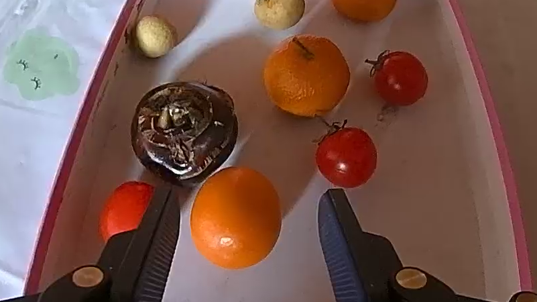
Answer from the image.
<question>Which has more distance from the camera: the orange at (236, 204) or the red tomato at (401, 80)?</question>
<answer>red tomato</answer>
